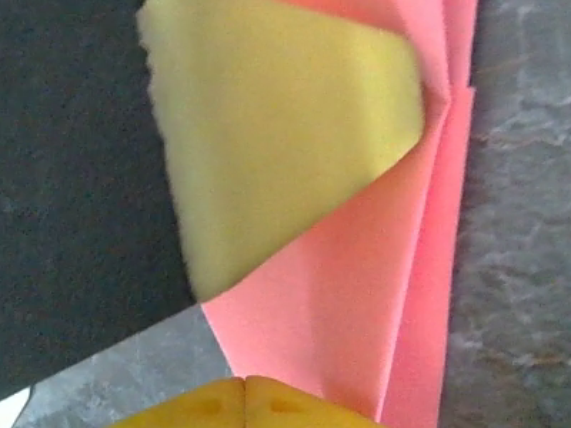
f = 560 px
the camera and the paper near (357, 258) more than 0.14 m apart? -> no
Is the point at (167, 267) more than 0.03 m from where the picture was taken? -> yes
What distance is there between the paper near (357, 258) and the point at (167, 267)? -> about 0.04 m
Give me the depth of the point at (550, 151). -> about 0.07 m
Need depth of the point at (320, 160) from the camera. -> about 0.07 m
